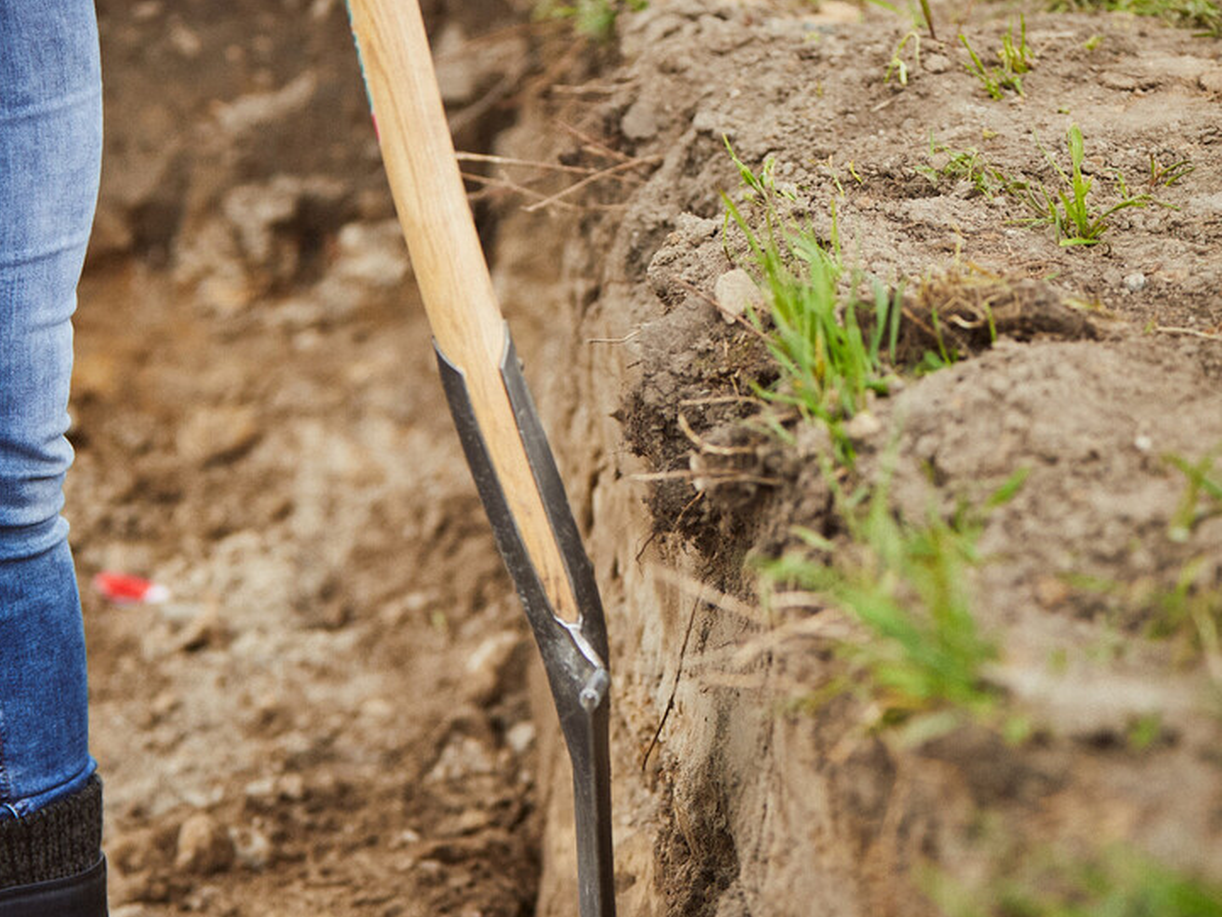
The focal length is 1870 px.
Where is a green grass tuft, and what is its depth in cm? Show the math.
Position in the image: (812, 311)
Endpoints: (731, 151), (853, 456)
Span in pixels = √((853 - 731)² + (456 - 151)²) = 328 px
Actual span ≈ 20.0 cm
Depth = focal length · actual span / span in pixels = 1870 · 20.0 / 328 = 114.0 cm
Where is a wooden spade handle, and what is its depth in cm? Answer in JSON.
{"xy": [434, 202], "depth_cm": 118.5}
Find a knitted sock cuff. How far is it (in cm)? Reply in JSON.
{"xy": [41, 841], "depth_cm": 123.5}
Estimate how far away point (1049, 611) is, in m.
0.97
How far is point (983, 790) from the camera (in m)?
0.92
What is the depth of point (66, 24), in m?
1.16
